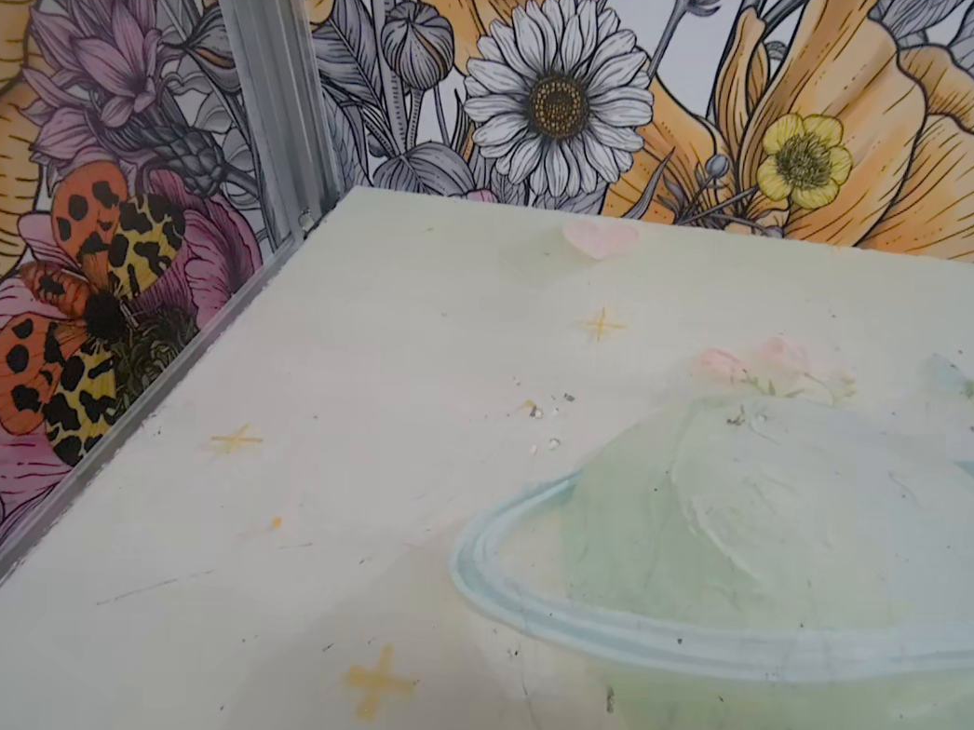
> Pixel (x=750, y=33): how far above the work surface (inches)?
Approx. 4.2 inches
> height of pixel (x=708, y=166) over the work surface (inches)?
Approx. 1.2 inches
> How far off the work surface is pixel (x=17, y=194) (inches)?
Approx. 3.0 inches
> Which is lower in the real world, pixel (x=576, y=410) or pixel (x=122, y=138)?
Pixel (x=576, y=410)
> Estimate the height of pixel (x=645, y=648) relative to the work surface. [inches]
Approx. 0.0 inches
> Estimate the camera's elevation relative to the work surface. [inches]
Approx. 8.1 inches
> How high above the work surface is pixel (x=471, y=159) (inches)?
Approx. 0.6 inches
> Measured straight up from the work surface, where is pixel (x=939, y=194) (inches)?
Approx. 1.2 inches
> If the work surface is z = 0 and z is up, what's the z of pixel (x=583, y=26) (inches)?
Approx. 4.0 inches
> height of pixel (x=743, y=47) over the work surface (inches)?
Approx. 3.9 inches
